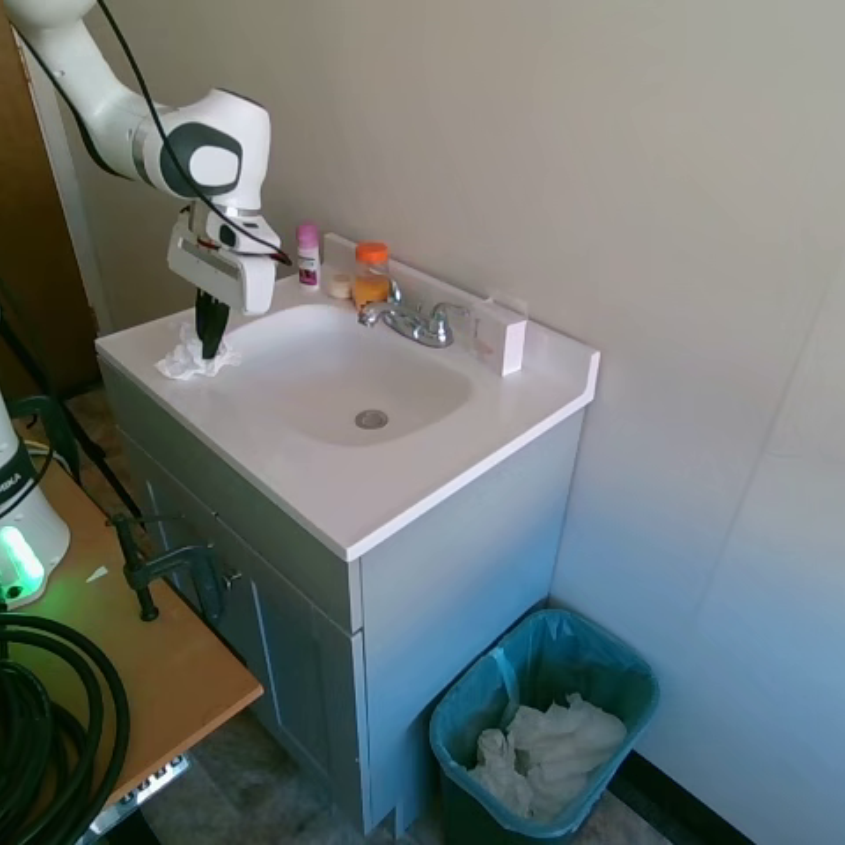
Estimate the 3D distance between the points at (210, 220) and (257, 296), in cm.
10.9
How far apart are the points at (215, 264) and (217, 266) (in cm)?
0.8
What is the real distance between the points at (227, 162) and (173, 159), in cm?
6.8
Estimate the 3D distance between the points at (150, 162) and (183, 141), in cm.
4.6
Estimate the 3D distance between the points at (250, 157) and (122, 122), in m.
0.15
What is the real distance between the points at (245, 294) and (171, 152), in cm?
18.6
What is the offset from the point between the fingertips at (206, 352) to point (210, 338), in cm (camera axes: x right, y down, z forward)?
1.3, -1.7, -2.3
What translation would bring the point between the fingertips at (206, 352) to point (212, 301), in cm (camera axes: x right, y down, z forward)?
2.3, -6.5, -4.6
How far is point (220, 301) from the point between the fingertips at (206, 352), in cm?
9.1
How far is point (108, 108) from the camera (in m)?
0.80
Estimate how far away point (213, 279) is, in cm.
92.4
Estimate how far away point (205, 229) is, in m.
0.88
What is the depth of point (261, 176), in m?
0.89
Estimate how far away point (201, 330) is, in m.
0.97
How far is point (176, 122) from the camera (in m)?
0.77
